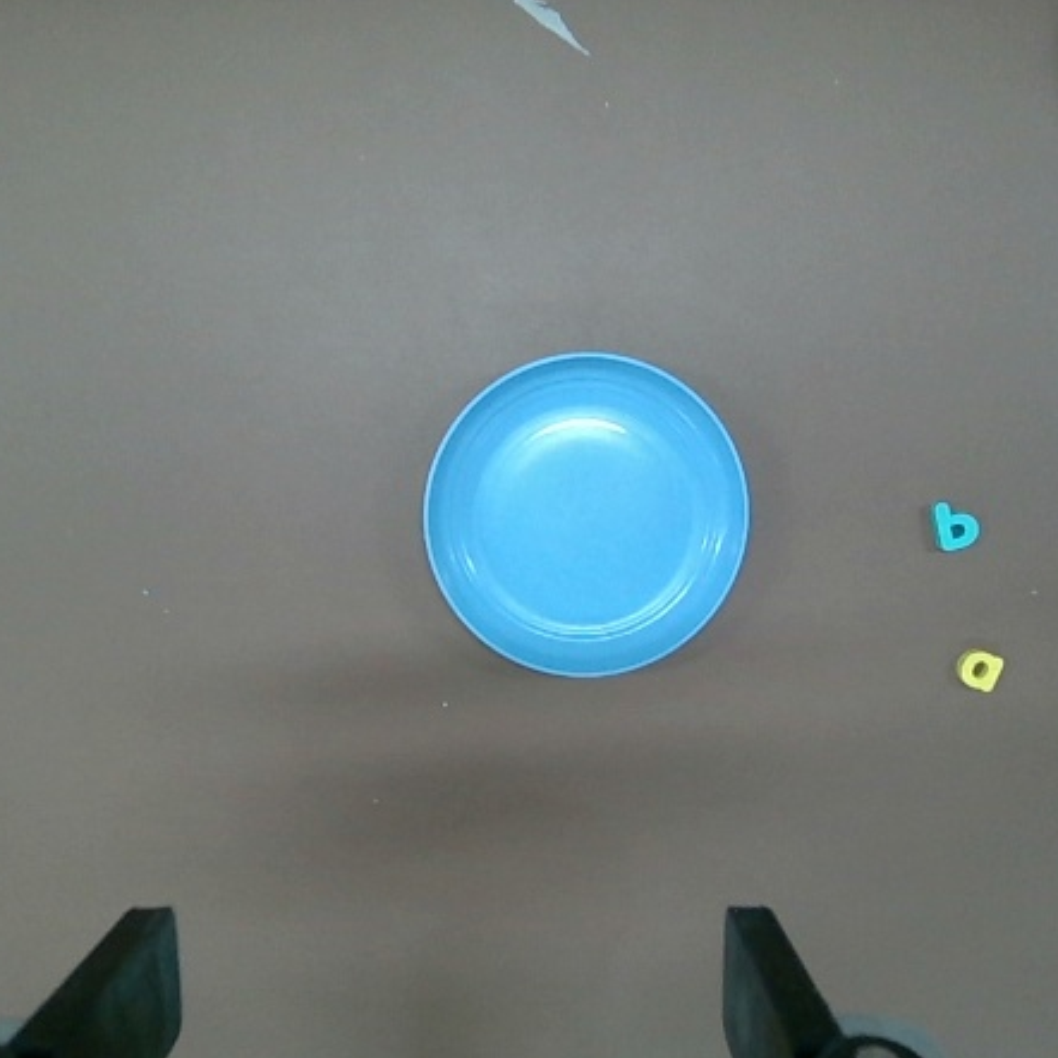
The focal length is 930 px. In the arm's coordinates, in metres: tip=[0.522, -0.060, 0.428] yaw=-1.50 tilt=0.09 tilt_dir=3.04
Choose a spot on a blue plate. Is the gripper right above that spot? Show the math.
Blue plate: at (587, 515)
Spot straight below the gripper: (506, 556)
Error right in the picture ≈ 0.051 m
Error up in the picture ≈ 0.024 m
Picture right, in the arm's axes = (cos(yaw), sin(yaw)) = (cos(-1.50), sin(-1.50)) = (0.071, -0.997)
Picture up, in the arm's axes = (-sin(yaw), cos(yaw)) = (0.997, 0.071)
Move = error right × picture right + error up × picture up = 0.051 × (0.071, -0.997) + 0.024 × (0.997, 0.071) = (0.028, -0.049) m
Goal = tip + move = (0.522, -0.060) + (0.028, -0.049) = (0.550, -0.109) m
Length of the move = √(0.028² + (-0.049)²) = 0.056 m
Lined up (within 0.02 m)? 0.056 ≥ 0.02, so no
